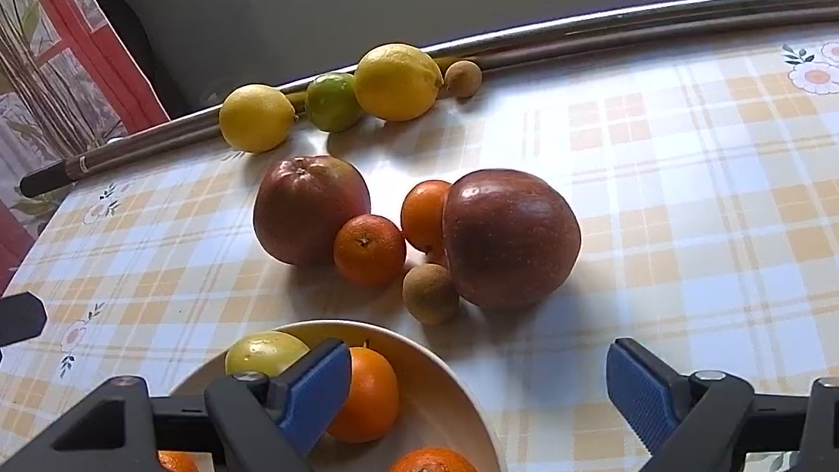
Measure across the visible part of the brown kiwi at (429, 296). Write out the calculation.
Physical size: about 3.0 cm
Edge pixels: (416, 266), (442, 323)
Size in the image = sqrt((442 - 416)^2 + (323 - 266)^2) = 63 px
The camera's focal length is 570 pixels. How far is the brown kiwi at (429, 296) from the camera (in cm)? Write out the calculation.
Distance = focal length * physical size / size in the image = 570 * 3.0 / 63 = 27.1 cm
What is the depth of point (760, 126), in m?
0.297
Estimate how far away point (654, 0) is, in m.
1.353
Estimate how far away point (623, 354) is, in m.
0.119
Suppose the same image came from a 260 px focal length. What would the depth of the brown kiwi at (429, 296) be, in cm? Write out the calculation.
Distance = focal length * physical size / size in the image = 260 * 3.0 / 63 = 12.4 cm
